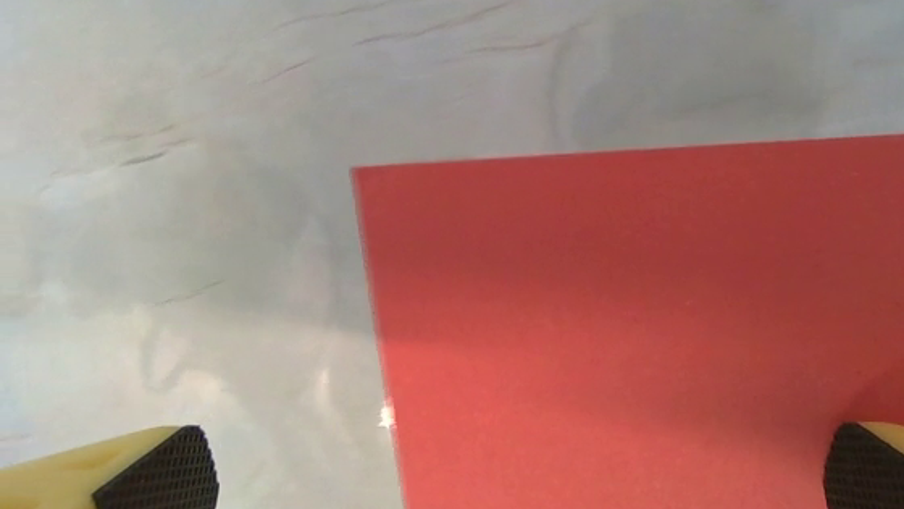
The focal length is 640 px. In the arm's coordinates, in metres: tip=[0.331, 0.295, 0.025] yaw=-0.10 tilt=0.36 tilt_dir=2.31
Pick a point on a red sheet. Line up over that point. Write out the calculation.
Red sheet: at (633, 340)
Spot straight below the gripper: (541, 410)
Gap right in the image ~ 0.015 m
Gap up in the image ~ 0.014 m
Image right, in the arm's axes = (cos(yaw), sin(yaw)) = (cos(-0.10), sin(-0.10)) = (0.995, -0.100)
Image up, in the arm's axes = (-sin(yaw), cos(yaw)) = (0.100, 0.995)
Move = gap right * image right + gap up * image up = 0.015 * (0.995, -0.100) + 0.014 * (0.100, 0.995) = (0.016, 0.012) m
Target = tip + move = (0.331, 0.295) + (0.016, 0.012) = (0.347, 0.307) m
Length of the move = sqrt(0.016**2 + 0.012**2) = 0.02000 m
Lined up to begin with (within 0.02 m)? 0.02000 >= 0.02, so no
